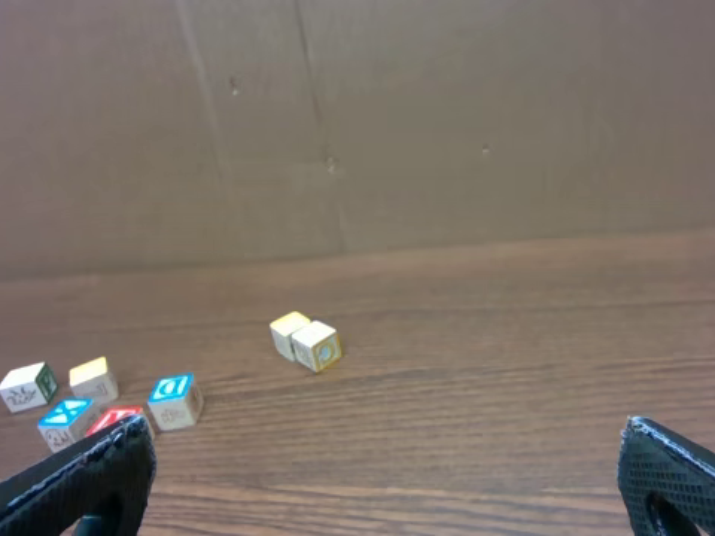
Q: Report the depth value at the point at <75, 231>. [m] Just the number.
A: 0.740
Q: Checking: how far is the point at <94, 84> from my camera right now (m)? Just the number.
A: 0.633
Q: What is the distance between the camera and the point at <522, 209> (m)? Just the number.
A: 0.592
Q: Determine the distance from the point at <548, 355> to the point at <75, 231>. [m] Just the number.
A: 0.687
Q: Could you estimate how far the point at <393, 340> is from the camera (m)? Just the number.
A: 0.460
Q: Determine the distance from the point at <113, 121> to the point at <429, 176>. [m] Just the number.
A: 0.422
Q: Work out whether the point at <548, 355> or the point at <113, 121> is the more distant one.
A: point at <113, 121>
Q: How far does the point at <429, 176> lie from the point of view of this shot (m)? Just the number.
A: 0.598
